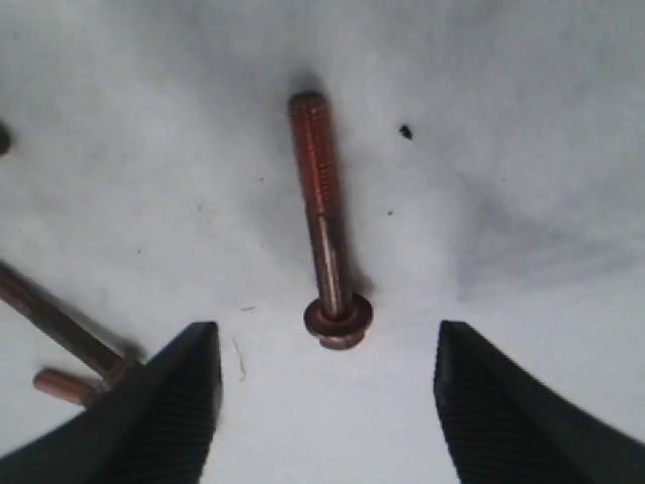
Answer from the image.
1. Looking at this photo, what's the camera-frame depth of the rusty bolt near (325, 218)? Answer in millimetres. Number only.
130
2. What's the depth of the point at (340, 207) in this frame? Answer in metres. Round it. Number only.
0.13
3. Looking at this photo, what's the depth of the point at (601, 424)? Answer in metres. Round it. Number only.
0.07
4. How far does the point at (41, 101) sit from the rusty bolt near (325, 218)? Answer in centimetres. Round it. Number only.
9
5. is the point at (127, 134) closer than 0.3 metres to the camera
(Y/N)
Y
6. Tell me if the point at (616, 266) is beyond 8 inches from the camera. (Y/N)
N
